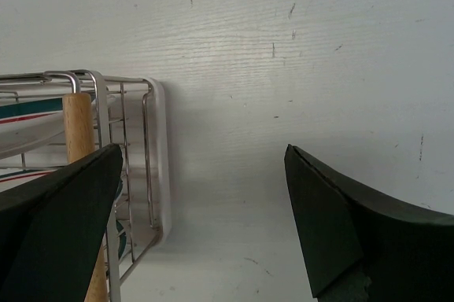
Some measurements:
What is the depth gap between the gripper fingertips and the rack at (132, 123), along the approach direction only?
12.8 cm
What is the depth gap between the gripper fingertips and the wooden handle at (78, 116), along the approach direction only?
2.5 cm
The gripper must shift which way to line up with the wooden handle at (78, 116), left or right?
left
Checking alignment with the rack: does the arm go left or right?
left
